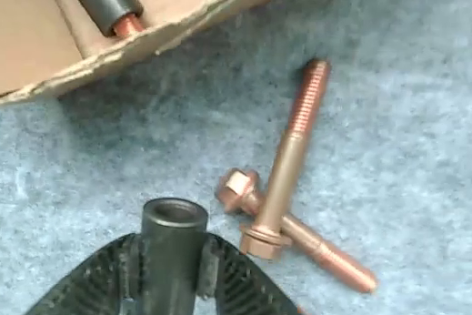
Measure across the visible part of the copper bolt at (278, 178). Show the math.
Real size ≈ 7.1 cm
Edge pixels: (260, 254), (306, 65)
Size in the image = sqrt((306 - 260)^2 + (254 - 65)^2) = 195 px
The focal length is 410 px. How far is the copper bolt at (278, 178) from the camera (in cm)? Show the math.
Depth = focal length * real size / size in the image = 410 * 7.1 / 195 = 14.9 cm
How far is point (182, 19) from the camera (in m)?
0.108
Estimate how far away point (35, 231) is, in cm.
18.8
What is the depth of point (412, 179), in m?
0.157
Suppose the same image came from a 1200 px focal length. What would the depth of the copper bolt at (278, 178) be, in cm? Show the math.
Depth = focal length * real size / size in the image = 1200 * 7.1 / 195 = 43.7 cm
